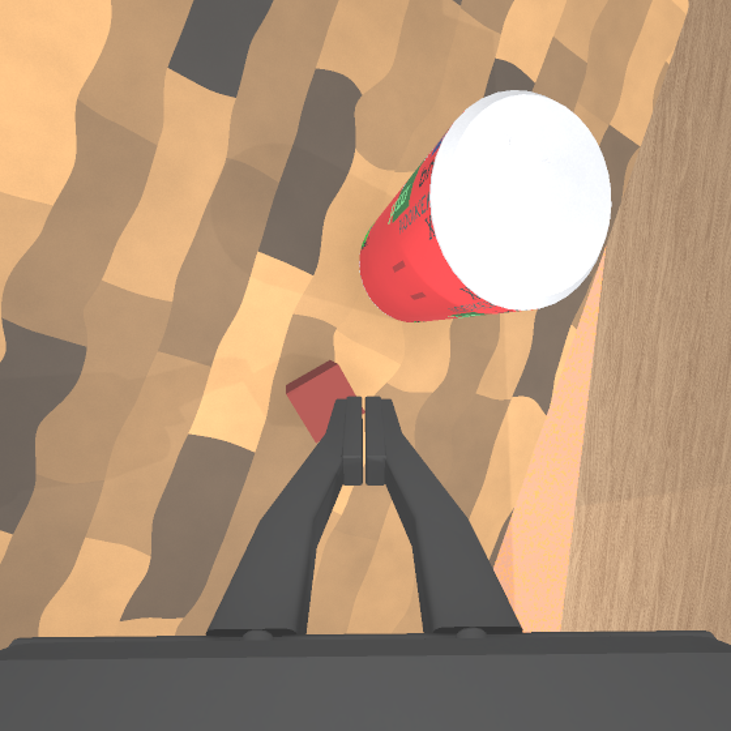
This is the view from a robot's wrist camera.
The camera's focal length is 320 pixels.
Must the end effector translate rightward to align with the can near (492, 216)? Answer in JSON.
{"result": true}

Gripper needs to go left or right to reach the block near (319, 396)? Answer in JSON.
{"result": "left"}

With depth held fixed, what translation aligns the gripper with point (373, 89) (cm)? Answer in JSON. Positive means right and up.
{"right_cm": 0.7, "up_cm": 13.7}

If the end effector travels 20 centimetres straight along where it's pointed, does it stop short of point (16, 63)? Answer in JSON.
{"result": false}

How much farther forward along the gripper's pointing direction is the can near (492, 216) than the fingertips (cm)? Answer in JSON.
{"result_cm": 0.6}

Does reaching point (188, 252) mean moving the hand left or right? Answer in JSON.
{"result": "left"}

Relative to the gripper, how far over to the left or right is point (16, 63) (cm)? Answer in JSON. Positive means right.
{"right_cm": -16.9}

